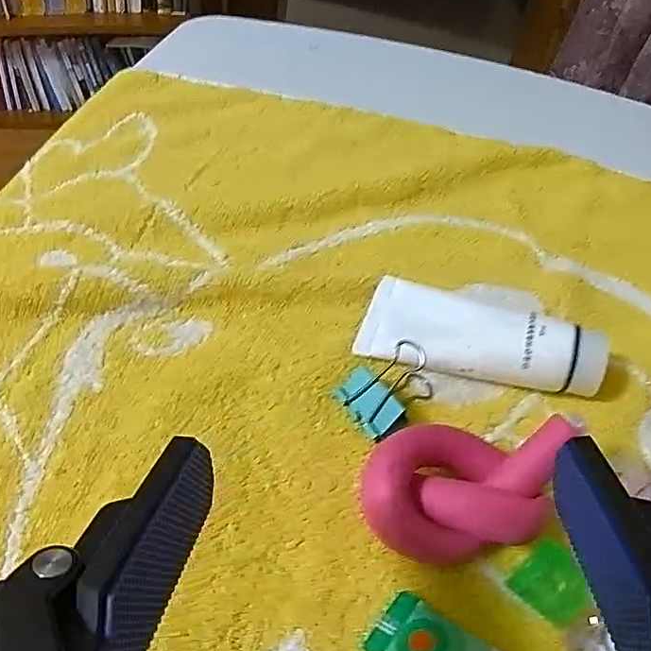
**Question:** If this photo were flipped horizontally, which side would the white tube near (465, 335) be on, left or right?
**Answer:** Left.

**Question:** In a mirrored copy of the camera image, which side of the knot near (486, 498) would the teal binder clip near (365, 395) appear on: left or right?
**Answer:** Right.

